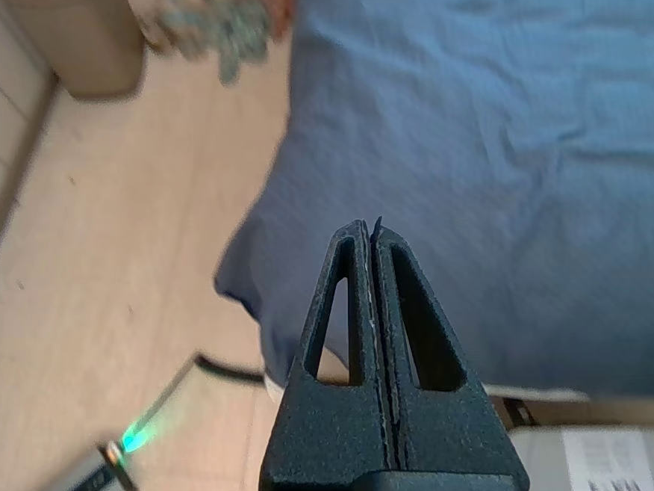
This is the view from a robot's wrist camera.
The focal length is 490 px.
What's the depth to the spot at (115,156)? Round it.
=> Approx. 108 centimeters
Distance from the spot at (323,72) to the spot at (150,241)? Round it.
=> Approx. 67 centimeters
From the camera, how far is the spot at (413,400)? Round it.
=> Approx. 8 centimeters
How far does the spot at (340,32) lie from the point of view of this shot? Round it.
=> Approx. 46 centimeters
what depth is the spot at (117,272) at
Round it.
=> Approx. 97 centimeters
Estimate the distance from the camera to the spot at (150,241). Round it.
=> Approx. 99 centimeters
